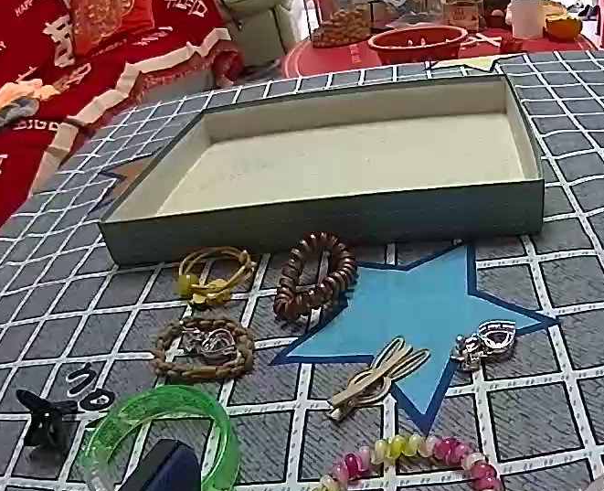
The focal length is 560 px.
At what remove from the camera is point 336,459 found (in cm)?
21.5

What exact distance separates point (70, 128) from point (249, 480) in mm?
1337

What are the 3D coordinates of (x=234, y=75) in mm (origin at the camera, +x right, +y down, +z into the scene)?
(-347, -805, 2605)

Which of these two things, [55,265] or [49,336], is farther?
[55,265]

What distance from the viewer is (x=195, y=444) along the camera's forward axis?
239mm

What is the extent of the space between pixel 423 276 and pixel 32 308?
27.8 cm

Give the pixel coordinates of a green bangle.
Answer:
(213,439)

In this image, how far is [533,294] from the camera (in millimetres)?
268

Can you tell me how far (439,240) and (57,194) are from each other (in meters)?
0.42

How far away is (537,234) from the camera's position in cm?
30.9

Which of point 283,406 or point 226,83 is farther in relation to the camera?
point 226,83

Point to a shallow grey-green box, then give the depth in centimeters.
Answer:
(323,219), 33.4 centimeters

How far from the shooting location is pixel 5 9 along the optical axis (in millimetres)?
1914

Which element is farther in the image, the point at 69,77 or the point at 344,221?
the point at 69,77

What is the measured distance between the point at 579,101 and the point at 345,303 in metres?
0.34

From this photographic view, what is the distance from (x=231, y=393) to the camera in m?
0.26

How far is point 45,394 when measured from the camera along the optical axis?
0.963 feet

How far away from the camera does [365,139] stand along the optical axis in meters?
0.47

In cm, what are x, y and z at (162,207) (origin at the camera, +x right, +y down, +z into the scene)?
(-11.5, -3.2, 45.2)

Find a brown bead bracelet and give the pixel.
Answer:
(313, 274)
